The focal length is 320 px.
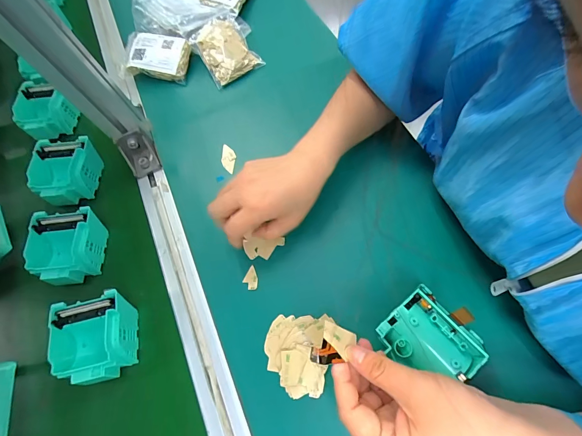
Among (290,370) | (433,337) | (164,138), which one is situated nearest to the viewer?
(433,337)

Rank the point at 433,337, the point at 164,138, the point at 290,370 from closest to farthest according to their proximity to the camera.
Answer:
the point at 433,337 → the point at 290,370 → the point at 164,138

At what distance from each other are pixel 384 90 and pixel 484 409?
0.896 ft

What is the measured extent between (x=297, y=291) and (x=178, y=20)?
0.421 metres

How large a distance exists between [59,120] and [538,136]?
555 millimetres

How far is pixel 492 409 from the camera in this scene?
0.189 meters

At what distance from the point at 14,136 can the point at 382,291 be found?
58.6 cm

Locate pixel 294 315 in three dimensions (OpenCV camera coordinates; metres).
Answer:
(0.003, 0.100, 0.326)

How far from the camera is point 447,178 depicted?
29.6 cm

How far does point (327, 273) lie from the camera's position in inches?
13.52

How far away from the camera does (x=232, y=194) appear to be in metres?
0.308

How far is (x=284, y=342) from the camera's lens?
31.3 cm

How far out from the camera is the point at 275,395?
0.977 ft

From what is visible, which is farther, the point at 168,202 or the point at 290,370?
the point at 168,202

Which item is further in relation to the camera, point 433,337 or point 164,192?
point 164,192

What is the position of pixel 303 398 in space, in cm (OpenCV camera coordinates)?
(1.1, 16.8, 29.4)

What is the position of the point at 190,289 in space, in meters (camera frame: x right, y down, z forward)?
(-0.112, 0.080, 0.352)

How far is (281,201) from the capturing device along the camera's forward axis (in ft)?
0.977

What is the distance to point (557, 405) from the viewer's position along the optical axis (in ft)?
0.853

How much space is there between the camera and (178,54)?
452 millimetres

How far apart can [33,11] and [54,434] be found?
398mm

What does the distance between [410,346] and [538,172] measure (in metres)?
0.165

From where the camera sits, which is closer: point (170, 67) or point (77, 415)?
point (77, 415)
